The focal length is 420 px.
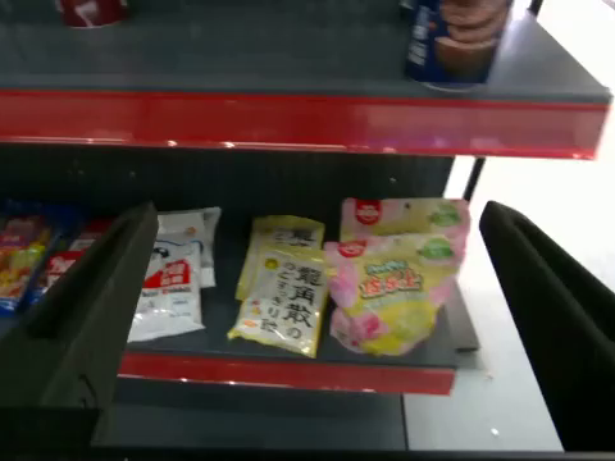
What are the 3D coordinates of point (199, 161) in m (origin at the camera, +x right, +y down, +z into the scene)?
(-0.186, -0.117, 0.712)

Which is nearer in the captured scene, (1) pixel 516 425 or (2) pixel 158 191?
(2) pixel 158 191

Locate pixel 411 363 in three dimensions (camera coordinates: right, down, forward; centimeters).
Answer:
(15.1, 19.4, 61.9)

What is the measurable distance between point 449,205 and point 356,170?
21.0cm

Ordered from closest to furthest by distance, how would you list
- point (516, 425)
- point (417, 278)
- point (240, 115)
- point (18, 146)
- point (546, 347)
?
1. point (546, 347)
2. point (240, 115)
3. point (417, 278)
4. point (18, 146)
5. point (516, 425)

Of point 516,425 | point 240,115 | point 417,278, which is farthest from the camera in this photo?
point 516,425

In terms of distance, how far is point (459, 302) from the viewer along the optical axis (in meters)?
1.224

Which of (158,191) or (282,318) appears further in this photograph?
(158,191)

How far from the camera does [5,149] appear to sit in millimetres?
697

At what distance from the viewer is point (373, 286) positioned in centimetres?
53.7

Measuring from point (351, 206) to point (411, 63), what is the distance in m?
0.269

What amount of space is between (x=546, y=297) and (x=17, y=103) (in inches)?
13.73

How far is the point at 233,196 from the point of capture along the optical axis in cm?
76.6

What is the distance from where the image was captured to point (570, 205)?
1634mm

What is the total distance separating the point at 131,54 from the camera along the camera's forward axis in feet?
1.123

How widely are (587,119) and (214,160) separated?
0.540 m

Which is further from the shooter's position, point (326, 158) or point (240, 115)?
point (326, 158)

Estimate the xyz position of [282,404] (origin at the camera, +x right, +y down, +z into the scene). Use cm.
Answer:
(-5.6, 38.9, 93.6)

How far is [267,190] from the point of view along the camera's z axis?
75.4 centimetres

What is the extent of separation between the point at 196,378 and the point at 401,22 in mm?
537

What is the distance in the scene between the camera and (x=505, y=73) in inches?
12.56

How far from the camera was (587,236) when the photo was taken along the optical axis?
5.034 ft

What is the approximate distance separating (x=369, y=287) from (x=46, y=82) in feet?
1.326
